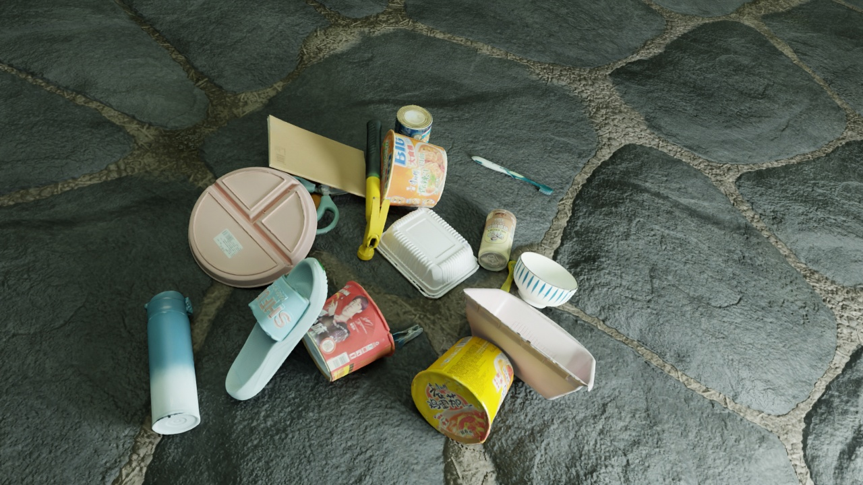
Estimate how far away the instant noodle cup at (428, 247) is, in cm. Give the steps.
Edges: (396, 220), (461, 283)
Physical size parallel to the image plane ≈ 16.7 cm
Apparent size = √((461 − 396)² + (283 − 220)²) = 91 px
Focal length ≈ 620 px
Depth = focal length × physical size ÷ apparent size = 620 × 16.7 ÷ 91 = 113.8 cm
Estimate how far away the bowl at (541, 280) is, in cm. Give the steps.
Edges: (514, 281), (576, 281)
Physical size parallel to the image plane ≈ 11.3 cm
Apparent size = 576 − 514 = 62 px
Depth = focal length × physical size ÷ apparent size = 620 × 11.3 ÷ 62 = 113.0 cm
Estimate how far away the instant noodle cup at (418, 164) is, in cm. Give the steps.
Edges: (392, 130), (392, 205)
Physical size parallel to the image plane ≈ 14.7 cm
Apparent size = 205 − 130 = 75 px
Depth = focal length × physical size ÷ apparent size = 620 × 14.7 ÷ 75 = 121.5 cm
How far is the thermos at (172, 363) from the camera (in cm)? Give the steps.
Edges: (168, 291), (177, 433)
Physical size parallel to the image plane ≈ 21.6 cm
Apparent size = √((177 − 168)² + (433 − 291)²) = 142 px
Depth = focal length × physical size ÷ apparent size = 620 × 21.6 ÷ 142 = 94.3 cm
